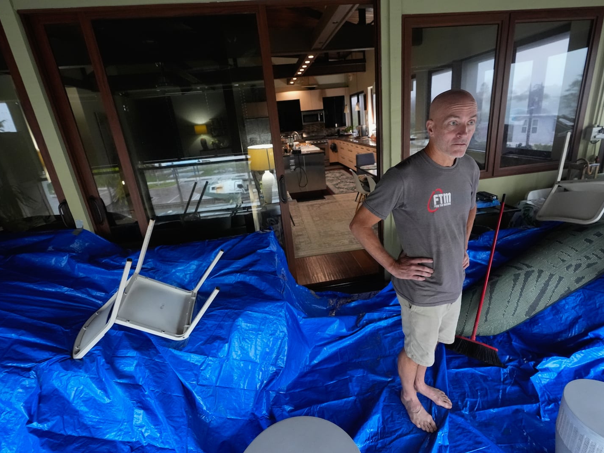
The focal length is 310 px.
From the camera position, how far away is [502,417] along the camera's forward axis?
59.1 inches

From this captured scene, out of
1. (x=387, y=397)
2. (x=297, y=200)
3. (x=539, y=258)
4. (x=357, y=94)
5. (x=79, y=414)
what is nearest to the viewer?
(x=79, y=414)

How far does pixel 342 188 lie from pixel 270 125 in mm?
4221

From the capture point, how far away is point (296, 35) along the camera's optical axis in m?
4.97

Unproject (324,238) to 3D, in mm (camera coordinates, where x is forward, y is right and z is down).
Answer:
(3828, 294, 153)

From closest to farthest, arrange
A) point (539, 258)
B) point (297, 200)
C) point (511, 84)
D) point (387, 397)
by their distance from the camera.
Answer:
1. point (387, 397)
2. point (539, 258)
3. point (511, 84)
4. point (297, 200)

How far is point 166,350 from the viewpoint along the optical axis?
1.46 m

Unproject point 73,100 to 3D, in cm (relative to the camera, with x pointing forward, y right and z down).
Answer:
(218, -156, -86)

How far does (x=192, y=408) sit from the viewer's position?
4.89 feet

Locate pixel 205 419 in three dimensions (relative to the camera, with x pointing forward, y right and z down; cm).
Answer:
(151, -47, 93)

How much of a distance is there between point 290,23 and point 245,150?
10.9 feet

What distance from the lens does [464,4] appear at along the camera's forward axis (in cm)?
226

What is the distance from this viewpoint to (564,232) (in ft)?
6.87

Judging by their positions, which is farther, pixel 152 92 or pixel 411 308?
pixel 152 92

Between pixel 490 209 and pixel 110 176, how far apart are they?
3.14 metres

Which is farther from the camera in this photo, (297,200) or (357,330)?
(297,200)

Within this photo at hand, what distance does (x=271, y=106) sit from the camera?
7.43 ft

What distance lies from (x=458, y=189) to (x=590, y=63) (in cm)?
274

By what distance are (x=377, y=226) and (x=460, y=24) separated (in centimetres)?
176

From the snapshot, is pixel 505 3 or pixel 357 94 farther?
pixel 357 94

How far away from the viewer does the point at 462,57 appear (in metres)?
2.52

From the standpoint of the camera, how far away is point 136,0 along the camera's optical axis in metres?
1.98

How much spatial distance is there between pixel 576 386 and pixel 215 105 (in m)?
2.61
